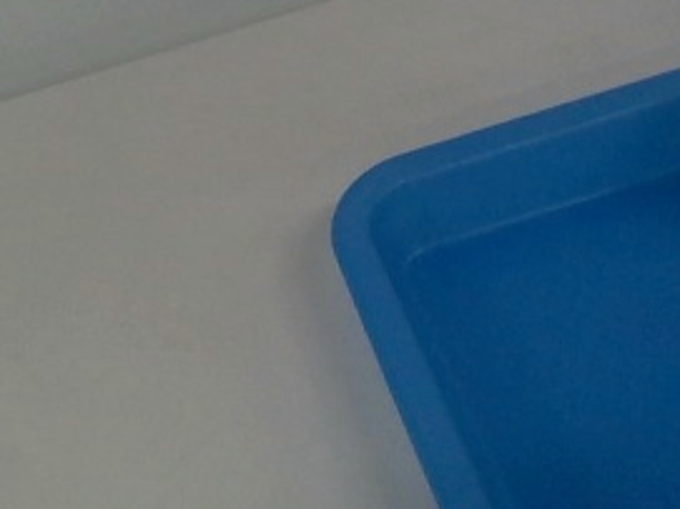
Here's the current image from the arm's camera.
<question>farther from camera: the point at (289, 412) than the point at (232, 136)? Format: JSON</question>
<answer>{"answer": false}</answer>
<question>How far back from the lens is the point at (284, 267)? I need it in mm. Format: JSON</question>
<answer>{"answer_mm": 389}</answer>
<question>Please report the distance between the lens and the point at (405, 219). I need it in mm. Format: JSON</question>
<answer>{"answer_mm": 374}</answer>
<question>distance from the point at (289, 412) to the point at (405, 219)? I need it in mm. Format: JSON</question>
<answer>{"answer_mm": 82}</answer>
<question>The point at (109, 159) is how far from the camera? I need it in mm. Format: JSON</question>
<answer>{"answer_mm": 442}</answer>
